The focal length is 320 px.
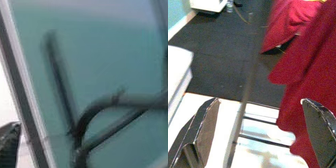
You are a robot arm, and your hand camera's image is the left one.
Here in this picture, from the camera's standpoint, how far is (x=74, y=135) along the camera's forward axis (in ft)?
1.80

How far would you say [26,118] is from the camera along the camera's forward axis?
1276 millimetres

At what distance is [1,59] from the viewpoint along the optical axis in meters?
1.23

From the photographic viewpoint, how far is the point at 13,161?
0.318 feet
